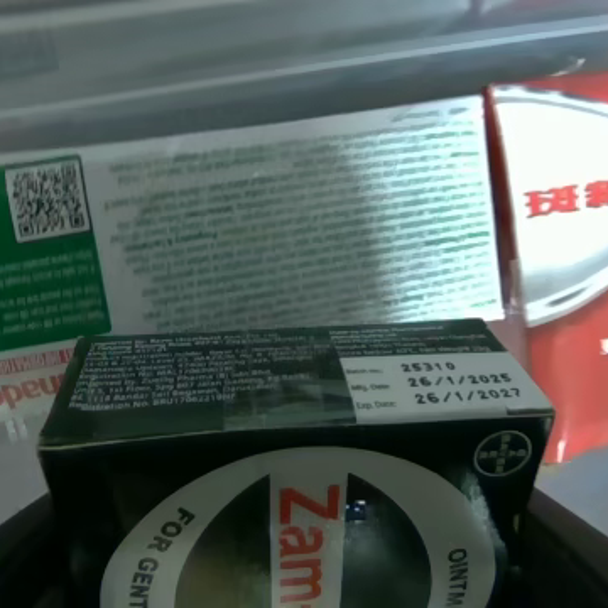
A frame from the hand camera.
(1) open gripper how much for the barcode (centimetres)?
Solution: 1.3 cm
